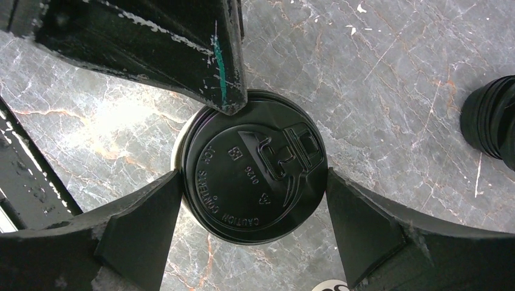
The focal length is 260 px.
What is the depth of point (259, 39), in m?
0.267
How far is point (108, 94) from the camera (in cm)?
25.0
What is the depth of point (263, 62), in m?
0.269
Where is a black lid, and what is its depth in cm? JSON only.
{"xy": [252, 154], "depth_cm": 14.3}
